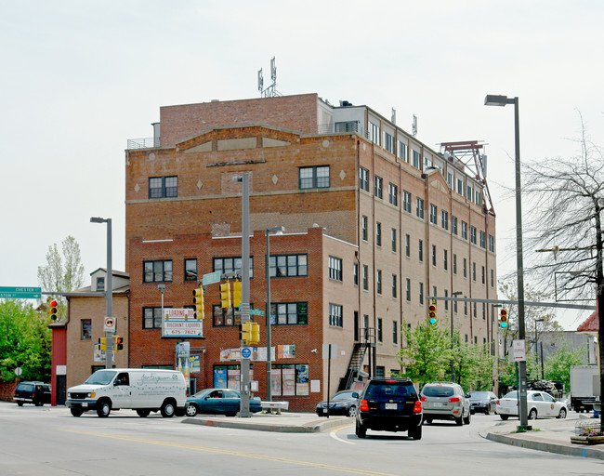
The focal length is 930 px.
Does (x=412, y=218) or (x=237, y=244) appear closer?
(x=237, y=244)

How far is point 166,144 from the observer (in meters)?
74.9

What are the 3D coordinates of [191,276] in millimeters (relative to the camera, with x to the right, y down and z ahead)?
(-7413, 2596, 62625)

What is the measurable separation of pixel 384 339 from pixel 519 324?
3996 centimetres

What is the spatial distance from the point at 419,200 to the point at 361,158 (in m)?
13.8

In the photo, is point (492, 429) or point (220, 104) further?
point (220, 104)

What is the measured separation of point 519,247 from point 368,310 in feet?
134

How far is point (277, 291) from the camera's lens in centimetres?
6116

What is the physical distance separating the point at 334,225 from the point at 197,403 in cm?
2607

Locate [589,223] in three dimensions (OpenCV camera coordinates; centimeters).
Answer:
(773, -39, 2502)

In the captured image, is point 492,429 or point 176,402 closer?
point 492,429

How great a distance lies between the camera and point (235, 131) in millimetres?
69625

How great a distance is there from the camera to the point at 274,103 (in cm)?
7225

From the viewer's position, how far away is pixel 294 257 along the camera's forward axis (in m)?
60.7

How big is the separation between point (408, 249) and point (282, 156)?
1463 cm

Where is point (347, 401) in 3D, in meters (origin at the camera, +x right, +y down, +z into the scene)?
(2.14, 7.73, 44.09)

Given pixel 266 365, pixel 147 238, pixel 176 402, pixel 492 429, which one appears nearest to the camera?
pixel 492 429

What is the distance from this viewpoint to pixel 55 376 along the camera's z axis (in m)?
65.8

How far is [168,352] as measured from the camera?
62.5 m

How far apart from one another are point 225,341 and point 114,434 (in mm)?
36927

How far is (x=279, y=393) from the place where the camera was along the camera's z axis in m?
59.8

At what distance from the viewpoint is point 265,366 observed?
60.2 m

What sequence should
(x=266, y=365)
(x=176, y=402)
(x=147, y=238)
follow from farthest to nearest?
(x=147, y=238) → (x=266, y=365) → (x=176, y=402)
